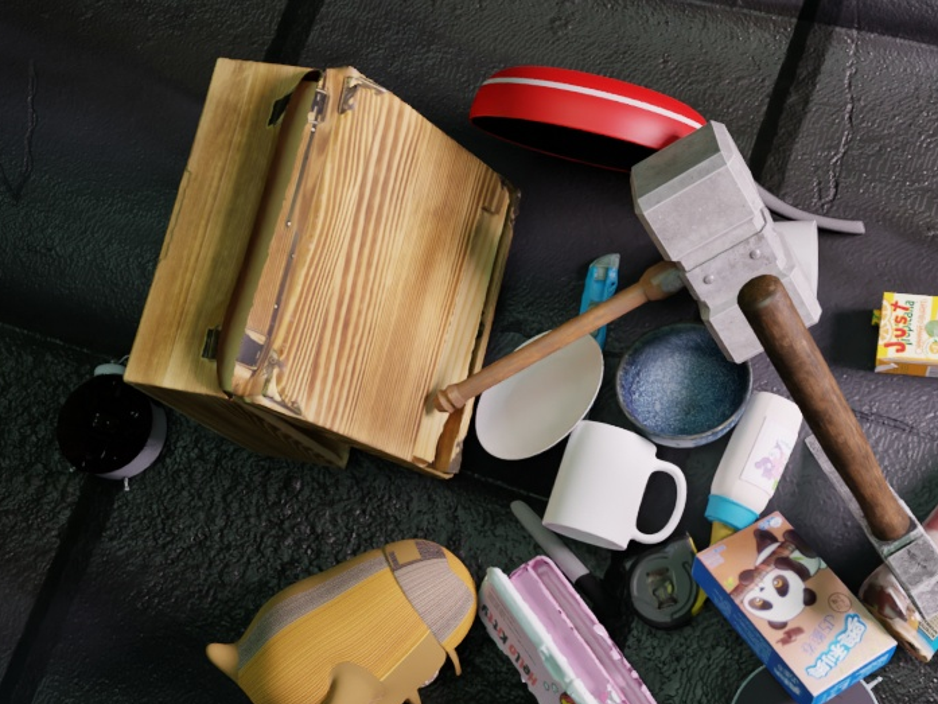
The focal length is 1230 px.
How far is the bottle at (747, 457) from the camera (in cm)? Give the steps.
Opposite edges: (777, 394), (711, 543)
Real size ≈ 13.7 cm
Size in the image = sqrt((777 - 711)^2 + (543 - 394)^2) = 163 px
Depth = focal length * real size / size in the image = 1230 * 13.7 / 163 = 103.4 cm
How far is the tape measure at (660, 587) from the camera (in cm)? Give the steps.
Opposite edges: (670, 540), (670, 629)
Real size ≈ 7.5 cm
Size in the image = 629 - 540 = 89 px
Depth = focal length * real size / size in the image = 1230 * 7.5 / 89 = 103.7 cm
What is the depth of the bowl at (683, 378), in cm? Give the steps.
Opposite edges: (615, 385), (751, 385)
Real size ≈ 11.6 cm
Size in the image = 751 - 615 = 136 px
Depth = focal length * real size / size in the image = 1230 * 11.6 / 136 = 104.9 cm
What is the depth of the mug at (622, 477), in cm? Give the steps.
Opposite edges: (558, 470), (684, 511)
Real size ≈ 11.3 cm
Size in the image = sqrt((684 - 558)^2 + (511 - 470)^2) = 133 px
Depth = focal length * real size / size in the image = 1230 * 11.3 / 133 = 104.5 cm
